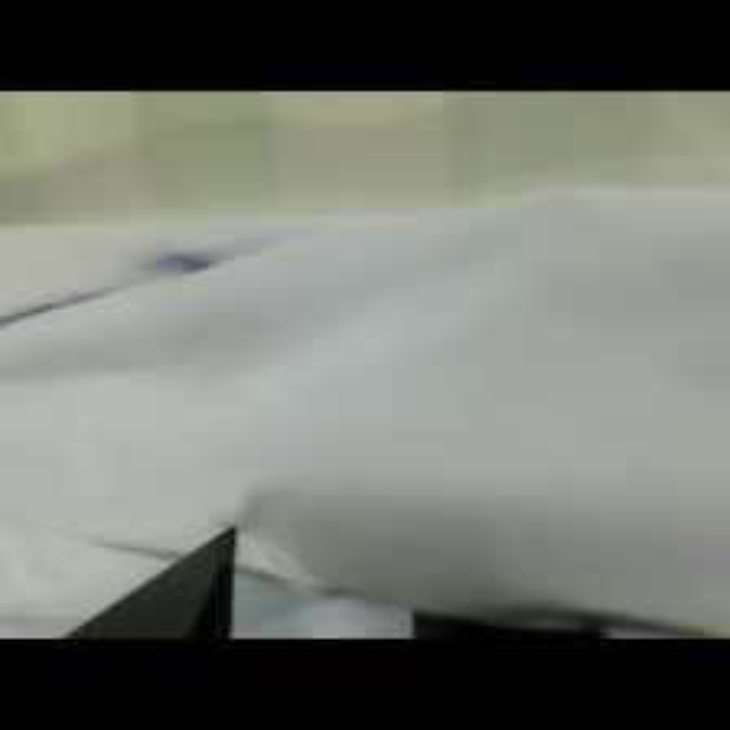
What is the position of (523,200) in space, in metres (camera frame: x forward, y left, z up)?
(0.145, -0.040, 0.040)

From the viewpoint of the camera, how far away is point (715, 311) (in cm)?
13.3

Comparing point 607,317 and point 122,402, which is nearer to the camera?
point 607,317

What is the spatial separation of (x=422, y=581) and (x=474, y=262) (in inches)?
3.30

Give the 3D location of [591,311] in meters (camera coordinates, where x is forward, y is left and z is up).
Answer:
(0.141, -0.052, 0.018)

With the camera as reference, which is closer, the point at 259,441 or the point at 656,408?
the point at 656,408

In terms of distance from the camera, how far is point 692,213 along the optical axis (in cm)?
13.1

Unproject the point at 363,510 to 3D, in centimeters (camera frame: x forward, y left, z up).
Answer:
(19.0, -1.2, -2.6)

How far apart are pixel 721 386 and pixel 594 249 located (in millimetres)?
34

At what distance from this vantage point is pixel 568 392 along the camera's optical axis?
0.149 metres

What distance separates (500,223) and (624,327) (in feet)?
0.102

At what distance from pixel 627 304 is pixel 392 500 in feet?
0.242

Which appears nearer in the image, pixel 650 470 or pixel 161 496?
pixel 650 470

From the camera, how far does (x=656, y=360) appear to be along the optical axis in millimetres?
140

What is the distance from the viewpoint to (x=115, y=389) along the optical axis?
8.86 inches

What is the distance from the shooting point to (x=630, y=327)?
0.139 metres

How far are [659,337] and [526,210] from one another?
0.035 m

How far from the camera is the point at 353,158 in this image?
0.158 meters

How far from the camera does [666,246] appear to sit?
0.133 m

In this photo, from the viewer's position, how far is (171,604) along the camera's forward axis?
14.3 centimetres

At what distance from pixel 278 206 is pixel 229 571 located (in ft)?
0.287
